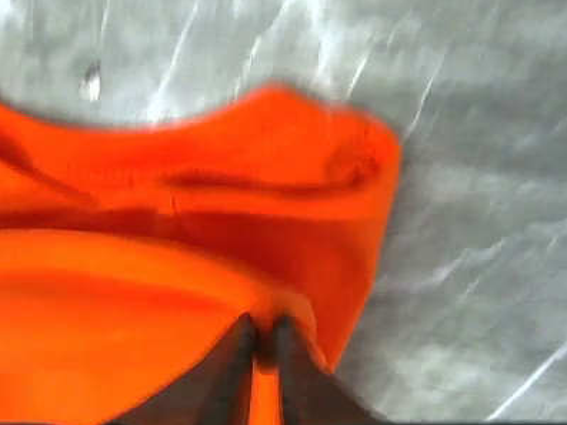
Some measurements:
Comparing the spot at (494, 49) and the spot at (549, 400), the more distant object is the spot at (549, 400).
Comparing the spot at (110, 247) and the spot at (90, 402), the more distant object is the spot at (90, 402).
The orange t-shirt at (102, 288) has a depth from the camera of 18 cm.
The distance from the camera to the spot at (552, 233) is 20 cm.
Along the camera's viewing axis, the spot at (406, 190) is 21 cm out.
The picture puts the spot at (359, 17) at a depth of 19 cm.
